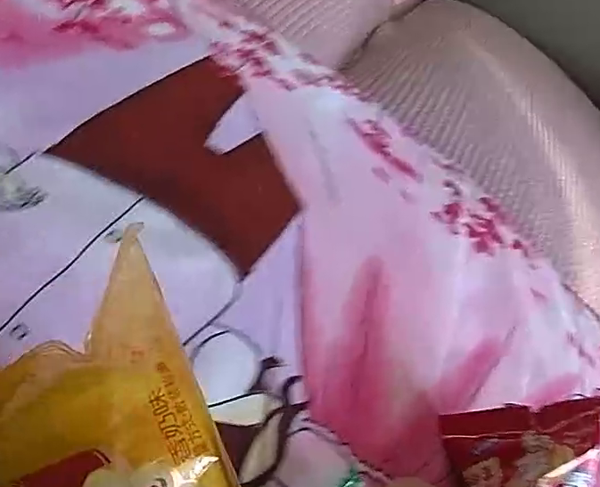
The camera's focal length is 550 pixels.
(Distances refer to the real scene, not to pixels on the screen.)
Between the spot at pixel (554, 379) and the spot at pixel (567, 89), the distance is 0.55 m.
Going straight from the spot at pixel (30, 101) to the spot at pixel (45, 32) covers 0.05 m.
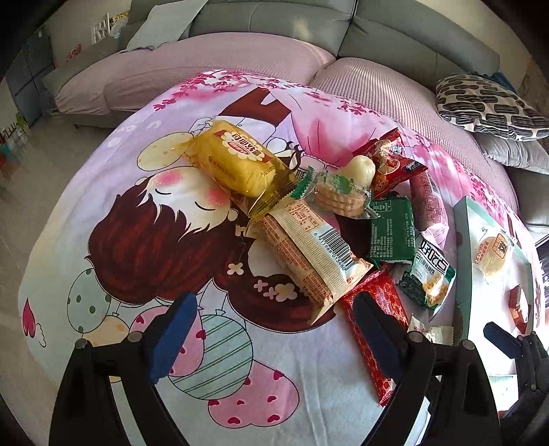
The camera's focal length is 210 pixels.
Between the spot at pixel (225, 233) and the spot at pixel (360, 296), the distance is 0.12 m.
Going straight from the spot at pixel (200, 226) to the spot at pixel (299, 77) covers 0.46 m.
